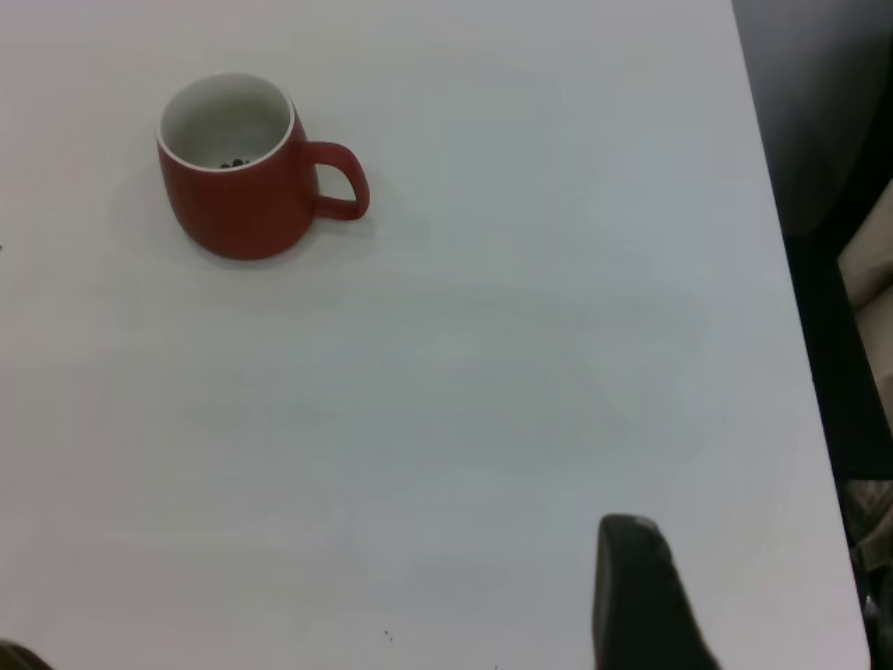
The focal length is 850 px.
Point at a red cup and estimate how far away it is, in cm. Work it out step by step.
Position in the image: (244, 196)
Edges: (217, 74), (292, 246)
Size in pixels = √((292 − 217)² + (246 − 74)²) = 188 px
Actual size ≈ 11.4 cm
Depth = focal length × actual size / size in pixels = 850 × 11.4 / 188 = 51.5 cm
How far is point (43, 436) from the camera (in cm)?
49.8
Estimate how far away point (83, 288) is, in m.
0.547
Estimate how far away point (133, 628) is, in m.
0.447
